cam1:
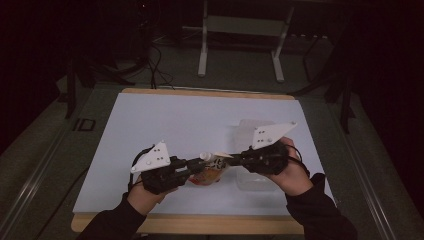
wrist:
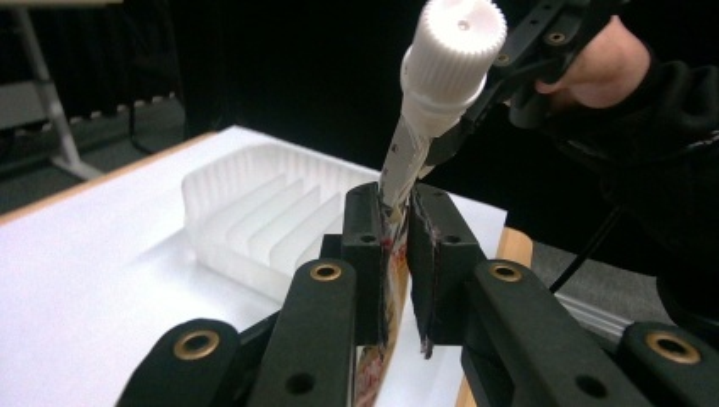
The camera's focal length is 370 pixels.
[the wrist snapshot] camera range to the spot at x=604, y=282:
53.5 in.
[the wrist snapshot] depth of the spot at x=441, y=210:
3.3 in.
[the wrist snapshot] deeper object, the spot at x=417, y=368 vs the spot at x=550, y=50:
The spot at x=417, y=368.
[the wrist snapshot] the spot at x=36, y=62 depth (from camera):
54.2 in.
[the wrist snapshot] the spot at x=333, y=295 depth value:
2.5 in.
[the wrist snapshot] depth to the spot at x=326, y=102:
46.6 in.
